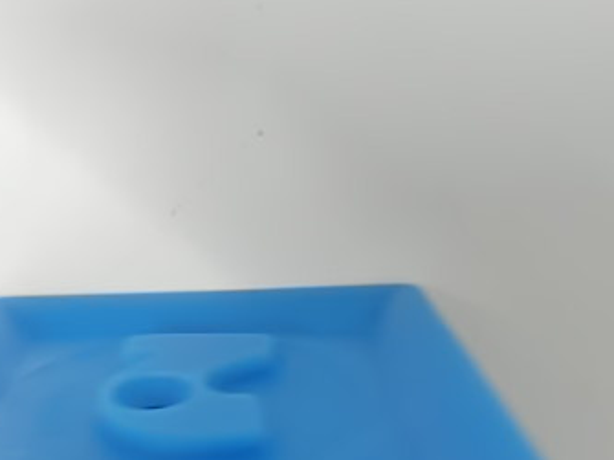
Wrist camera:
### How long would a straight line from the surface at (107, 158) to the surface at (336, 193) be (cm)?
Roughly 2.7 cm.

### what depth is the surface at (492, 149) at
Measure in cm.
Roughly 11.2 cm.

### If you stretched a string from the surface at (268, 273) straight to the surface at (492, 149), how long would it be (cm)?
Roughly 3.0 cm.

